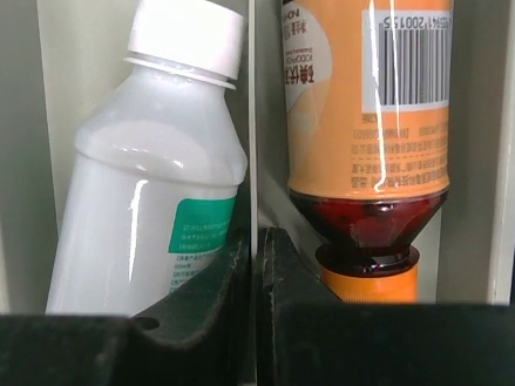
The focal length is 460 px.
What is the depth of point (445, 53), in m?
0.113
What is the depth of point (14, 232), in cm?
12.9
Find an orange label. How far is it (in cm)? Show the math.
Position in the image: (366, 53)
Edges: (286, 95), (447, 95)
Size in the image = 447 - 286 = 161 px
Real size ≈ 4.0 cm
Depth = focal length * real size / size in the image = 460 * 4.0 / 161 = 11.4 cm
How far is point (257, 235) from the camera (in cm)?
13.5
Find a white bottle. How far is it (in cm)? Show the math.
Position in the image: (160, 168)
Edges: (76, 146), (243, 174)
Size in the image = sqrt((243 - 76)^2 + (174 - 146)^2) = 169 px
Real size ≈ 4.2 cm
Depth = focal length * real size / size in the image = 460 * 4.2 / 169 = 11.4 cm
